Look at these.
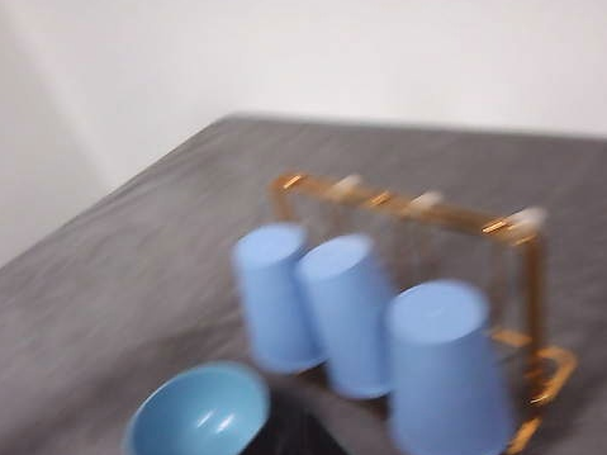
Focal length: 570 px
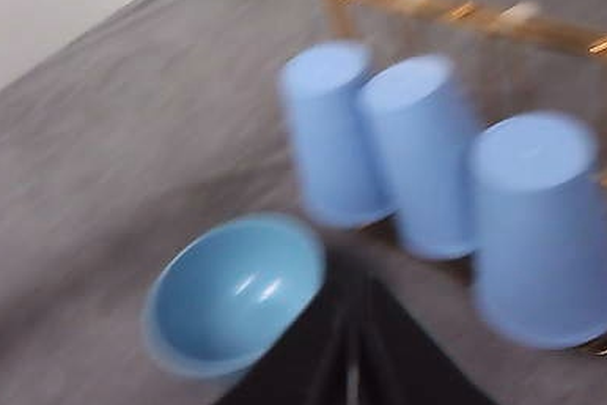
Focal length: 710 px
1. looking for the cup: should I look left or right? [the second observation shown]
Right
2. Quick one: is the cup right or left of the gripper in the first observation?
Right
